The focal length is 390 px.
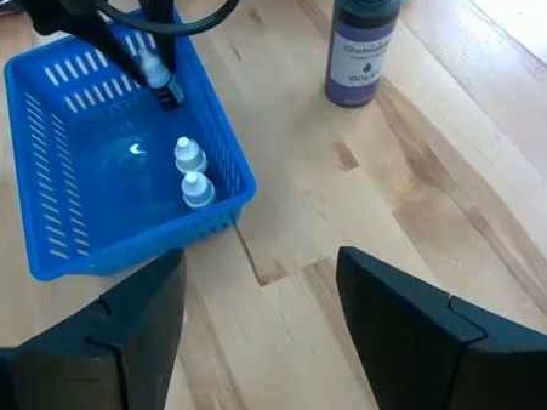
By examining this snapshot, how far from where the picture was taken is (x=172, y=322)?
8.8 cm

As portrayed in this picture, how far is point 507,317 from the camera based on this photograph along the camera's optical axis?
0.213 metres

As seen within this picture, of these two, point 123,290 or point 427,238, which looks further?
point 427,238

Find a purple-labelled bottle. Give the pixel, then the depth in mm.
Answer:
(359, 46), 222 mm

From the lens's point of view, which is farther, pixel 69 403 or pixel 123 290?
pixel 123 290

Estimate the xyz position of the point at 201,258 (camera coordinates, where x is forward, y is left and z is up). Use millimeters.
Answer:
(231, 43, -32)

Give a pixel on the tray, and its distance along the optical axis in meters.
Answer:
(67, 245), 0.204 meters

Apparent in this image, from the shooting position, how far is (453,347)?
6.4cm

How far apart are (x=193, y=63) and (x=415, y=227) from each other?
0.157 m

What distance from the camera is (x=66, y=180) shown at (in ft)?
0.770

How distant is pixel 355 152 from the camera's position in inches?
10.09

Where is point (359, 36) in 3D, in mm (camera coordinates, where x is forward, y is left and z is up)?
(216, -46, 90)

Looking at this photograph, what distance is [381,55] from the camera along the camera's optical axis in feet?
0.761

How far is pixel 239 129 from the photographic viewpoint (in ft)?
0.877

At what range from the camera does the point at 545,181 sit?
243 millimetres

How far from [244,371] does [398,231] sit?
116 mm

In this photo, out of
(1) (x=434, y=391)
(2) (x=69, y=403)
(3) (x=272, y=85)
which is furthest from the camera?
(3) (x=272, y=85)

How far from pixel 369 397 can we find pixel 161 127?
205 millimetres

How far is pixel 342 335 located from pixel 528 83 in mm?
205
